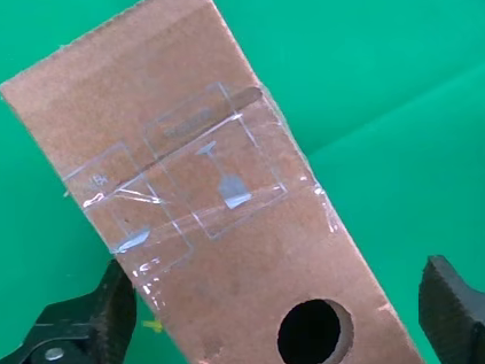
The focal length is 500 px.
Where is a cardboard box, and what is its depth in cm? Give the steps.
Location: (145, 106)
Edge pixels: (158, 316), (333, 210)
Apparent span = √((333 - 158)² + (316 - 210)²) = 205 px
True span ≈ 4.9 cm
Distance from the camera = focal length × true span / apparent span = 500 × 4.9 / 205 = 12.0 cm
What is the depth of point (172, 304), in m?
0.118
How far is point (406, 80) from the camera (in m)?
0.364
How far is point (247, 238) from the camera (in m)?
0.118
